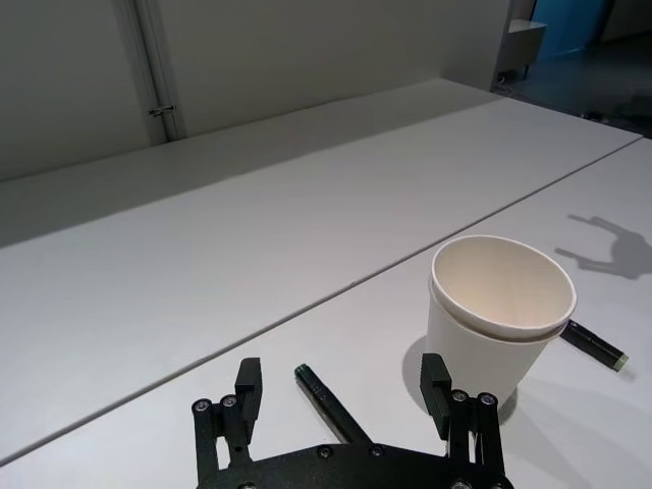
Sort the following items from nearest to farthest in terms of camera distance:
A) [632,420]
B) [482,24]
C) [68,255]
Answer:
[632,420] → [68,255] → [482,24]

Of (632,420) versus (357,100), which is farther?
(357,100)

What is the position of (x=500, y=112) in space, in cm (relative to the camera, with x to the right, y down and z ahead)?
(39.3, -30.2, 89.2)

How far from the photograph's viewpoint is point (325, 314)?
0.414 m

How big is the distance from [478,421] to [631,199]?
635 millimetres

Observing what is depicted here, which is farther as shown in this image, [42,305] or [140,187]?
[140,187]

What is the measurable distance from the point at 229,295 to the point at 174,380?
0.360 ft

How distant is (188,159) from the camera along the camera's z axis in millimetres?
673

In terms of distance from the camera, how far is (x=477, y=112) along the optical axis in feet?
2.920

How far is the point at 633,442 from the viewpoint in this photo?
312mm

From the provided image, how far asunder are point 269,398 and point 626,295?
1.314 feet

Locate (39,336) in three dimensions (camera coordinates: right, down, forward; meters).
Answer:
(-0.278, 0.087, 0.386)

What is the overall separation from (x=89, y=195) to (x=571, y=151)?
2.691ft

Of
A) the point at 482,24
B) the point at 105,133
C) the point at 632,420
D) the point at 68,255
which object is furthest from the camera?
the point at 482,24

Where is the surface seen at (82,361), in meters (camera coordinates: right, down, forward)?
(-0.223, 0.104, 0.365)

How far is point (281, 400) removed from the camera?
1.092 feet

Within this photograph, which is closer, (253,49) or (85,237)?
(85,237)

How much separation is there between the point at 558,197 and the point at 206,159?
569 mm

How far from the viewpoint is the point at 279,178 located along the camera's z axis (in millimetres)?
638

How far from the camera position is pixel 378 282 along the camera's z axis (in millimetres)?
455

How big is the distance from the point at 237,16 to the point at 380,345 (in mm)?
641

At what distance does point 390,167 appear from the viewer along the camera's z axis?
0.671 meters

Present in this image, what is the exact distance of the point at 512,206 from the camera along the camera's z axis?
589 mm
